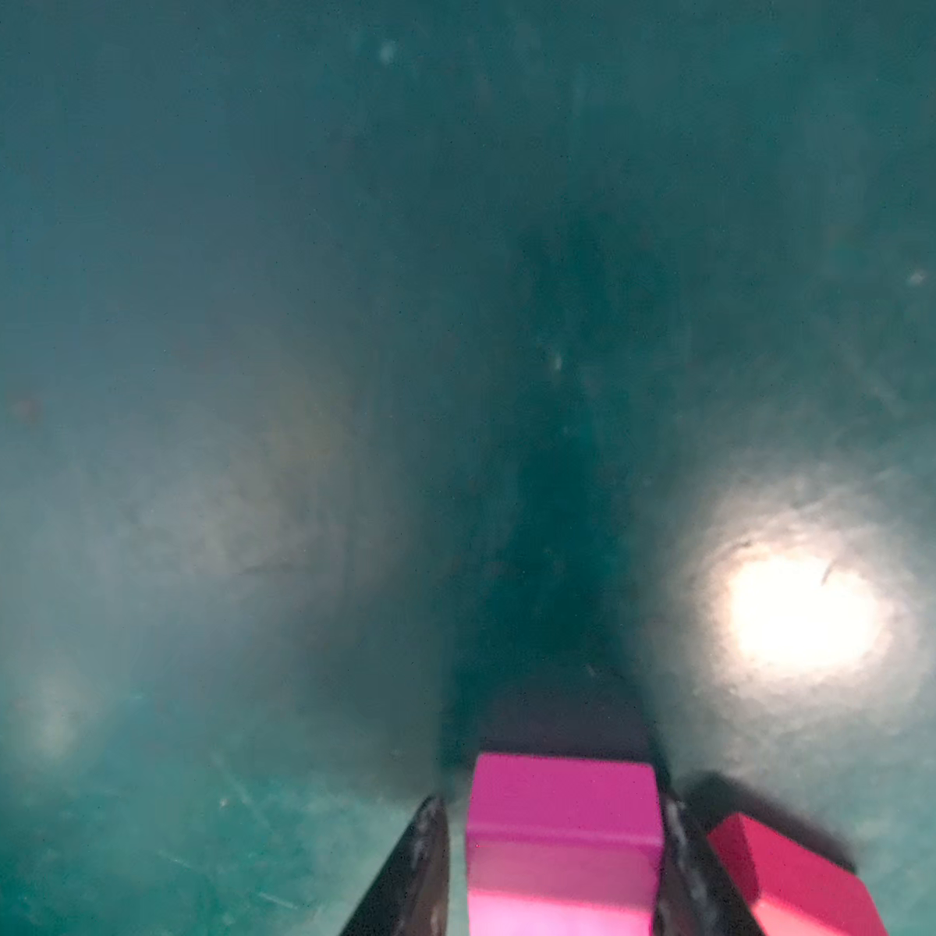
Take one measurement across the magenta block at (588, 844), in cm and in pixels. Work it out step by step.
Physical size ≈ 2.9 cm
Opposite edges: (466, 844), (662, 844)
Size in pixels = 662 - 466 = 196 px
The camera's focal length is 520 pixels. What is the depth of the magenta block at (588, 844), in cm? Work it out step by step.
Distance from the camera = focal length · physical size / size in pixels = 520 · 2.9 / 196 = 7.7 cm
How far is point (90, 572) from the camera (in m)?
0.08
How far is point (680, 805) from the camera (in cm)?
8.7
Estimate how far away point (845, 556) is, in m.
0.07
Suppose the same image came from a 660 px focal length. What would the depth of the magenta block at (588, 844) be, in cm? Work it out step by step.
Distance from the camera = focal length · physical size / size in pixels = 660 · 2.9 / 196 = 9.8 cm
